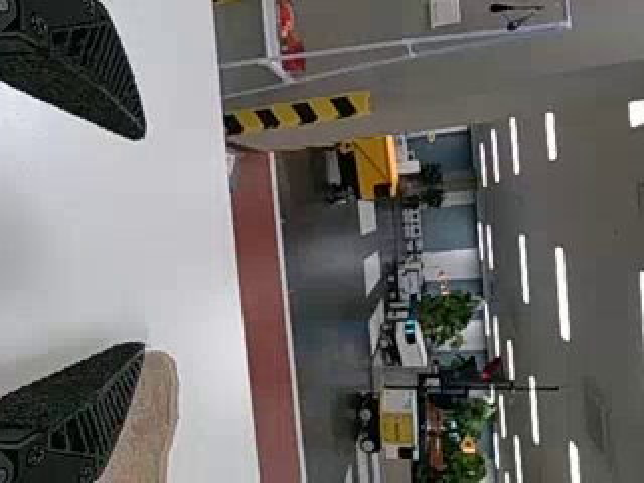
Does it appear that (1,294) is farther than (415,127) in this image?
No

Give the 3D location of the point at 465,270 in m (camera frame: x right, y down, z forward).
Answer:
(3.230, 0.655, 9.848)

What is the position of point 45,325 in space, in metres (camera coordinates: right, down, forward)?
(-0.163, 0.049, 0.252)

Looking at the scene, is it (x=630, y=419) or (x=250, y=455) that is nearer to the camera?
(x=250, y=455)

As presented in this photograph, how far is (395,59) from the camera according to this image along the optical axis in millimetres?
1798

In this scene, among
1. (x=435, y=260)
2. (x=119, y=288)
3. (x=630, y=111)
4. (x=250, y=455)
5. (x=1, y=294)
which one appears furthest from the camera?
(x=435, y=260)

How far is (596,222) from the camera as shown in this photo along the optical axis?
4.57 meters

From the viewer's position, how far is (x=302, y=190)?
3.95 m

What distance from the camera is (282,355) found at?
318.6cm

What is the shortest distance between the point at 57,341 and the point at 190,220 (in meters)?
0.18

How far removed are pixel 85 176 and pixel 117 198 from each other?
3.2 cm

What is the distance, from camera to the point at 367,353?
6.37 meters

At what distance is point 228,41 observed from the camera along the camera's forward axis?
2092 mm

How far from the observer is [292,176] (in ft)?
12.17

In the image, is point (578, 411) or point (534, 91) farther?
point (578, 411)

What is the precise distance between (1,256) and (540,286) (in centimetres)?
788.5

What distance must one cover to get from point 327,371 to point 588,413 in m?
3.38

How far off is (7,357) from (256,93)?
6.539 feet

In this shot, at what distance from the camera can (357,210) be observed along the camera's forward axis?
654.8 centimetres

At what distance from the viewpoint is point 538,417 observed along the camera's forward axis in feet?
24.87

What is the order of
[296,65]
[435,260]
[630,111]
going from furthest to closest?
[435,260]
[630,111]
[296,65]

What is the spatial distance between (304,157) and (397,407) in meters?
3.10

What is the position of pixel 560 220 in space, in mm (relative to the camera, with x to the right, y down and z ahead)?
(3179, -283, 5836)
